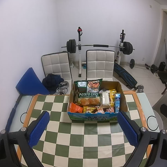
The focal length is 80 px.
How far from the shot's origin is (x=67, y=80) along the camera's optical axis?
4.119 feet

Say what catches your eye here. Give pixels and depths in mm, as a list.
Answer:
- rack (79, 57): 1995 mm

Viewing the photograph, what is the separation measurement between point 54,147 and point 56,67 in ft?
3.328

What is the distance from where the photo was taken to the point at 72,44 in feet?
5.305

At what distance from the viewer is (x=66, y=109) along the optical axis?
1.827 ft

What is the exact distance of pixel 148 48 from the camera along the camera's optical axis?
1.916 meters

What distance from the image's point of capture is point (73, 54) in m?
2.229

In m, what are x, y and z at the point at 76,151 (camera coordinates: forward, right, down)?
(0.350, -0.037, 0.367)

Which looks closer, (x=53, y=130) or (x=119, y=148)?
(x=119, y=148)

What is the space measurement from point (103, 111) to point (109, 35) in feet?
6.609

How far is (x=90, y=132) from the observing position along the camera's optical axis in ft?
1.420

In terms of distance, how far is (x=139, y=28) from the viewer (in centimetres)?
155.8

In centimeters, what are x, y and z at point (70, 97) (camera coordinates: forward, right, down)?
(51.9, -7.9, 9.0)

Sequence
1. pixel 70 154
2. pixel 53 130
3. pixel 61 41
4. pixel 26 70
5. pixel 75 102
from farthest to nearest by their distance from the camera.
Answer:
pixel 61 41 > pixel 26 70 > pixel 75 102 > pixel 53 130 > pixel 70 154

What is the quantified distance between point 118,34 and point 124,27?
11.56 inches

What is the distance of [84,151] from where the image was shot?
34.8cm

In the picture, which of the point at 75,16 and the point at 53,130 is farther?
the point at 75,16

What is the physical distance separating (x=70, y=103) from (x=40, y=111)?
0.843 ft
